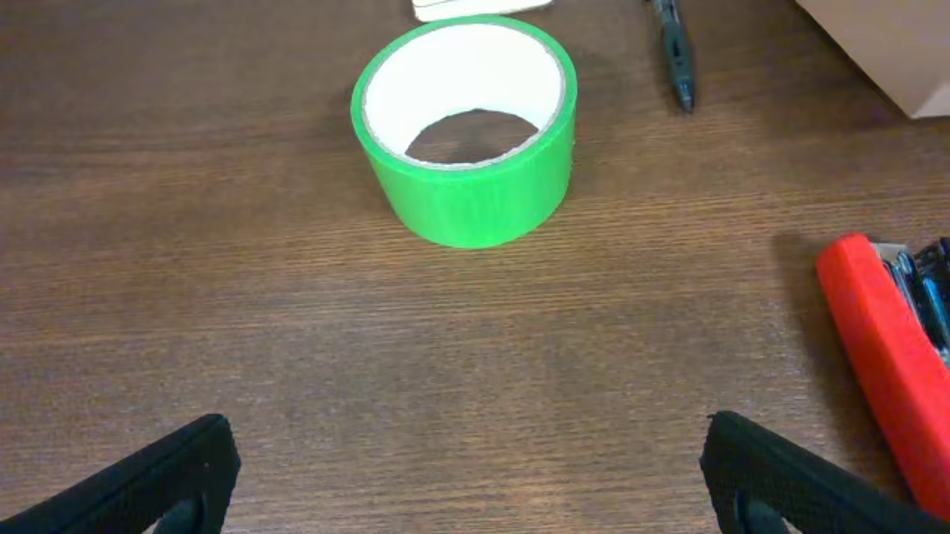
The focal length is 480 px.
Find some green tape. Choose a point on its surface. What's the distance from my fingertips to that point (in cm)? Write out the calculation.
Where the fingertips would meet: pixel (471, 438), depth ≈ 9.5 cm
Green tape: pixel (475, 193), depth ≈ 17.7 cm
Ahead = object depth - fingertip depth = 17.7 - 9.5 = 8.2 cm
Right of the fingertips ≈ 0.1 cm
Down from the fingertips ≈ -6.1 cm
Straight-line distance = √(ahead² + right² + down²) = √(8.2² + 0.1² + (-6.1)²) = 10.2 cm
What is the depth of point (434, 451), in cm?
17.5
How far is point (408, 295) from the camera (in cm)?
20.5
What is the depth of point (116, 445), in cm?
19.0
